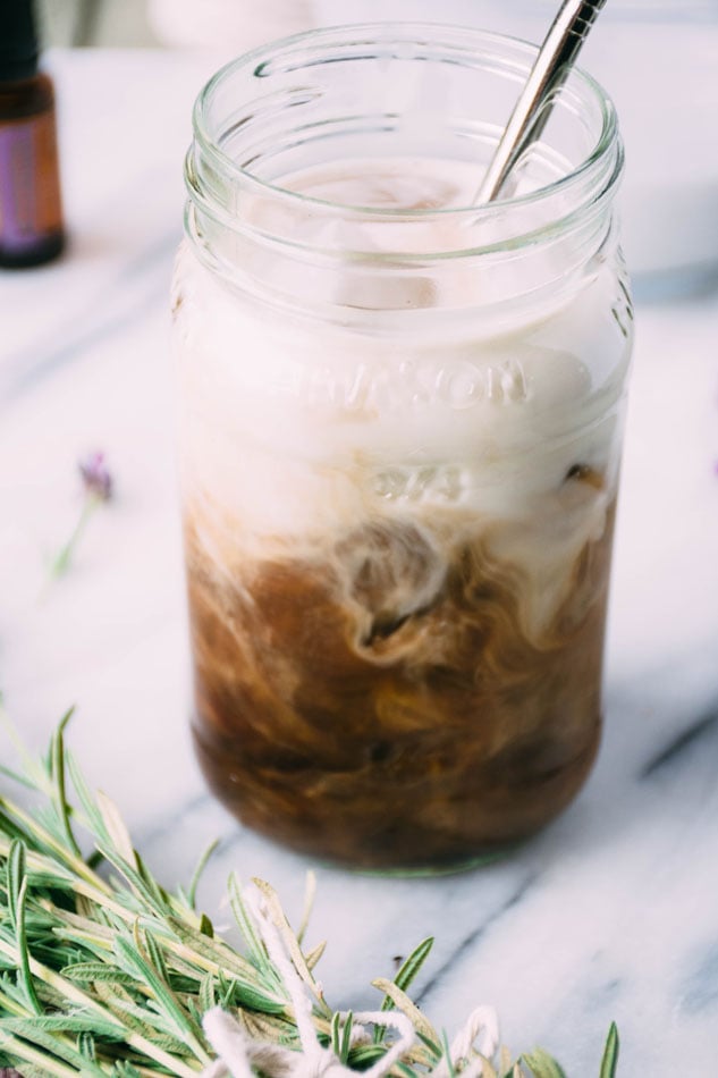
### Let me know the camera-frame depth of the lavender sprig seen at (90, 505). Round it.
20in, roughly.

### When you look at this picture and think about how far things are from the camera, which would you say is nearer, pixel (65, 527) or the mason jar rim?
the mason jar rim

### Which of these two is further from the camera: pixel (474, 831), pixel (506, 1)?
It's pixel (506, 1).

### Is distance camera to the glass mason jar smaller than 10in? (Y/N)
N

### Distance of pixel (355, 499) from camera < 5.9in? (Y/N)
N

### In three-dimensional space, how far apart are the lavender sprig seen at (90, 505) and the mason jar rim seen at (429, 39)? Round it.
They're about 6in apart.

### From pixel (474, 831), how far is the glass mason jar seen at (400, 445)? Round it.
Looks like 3in.

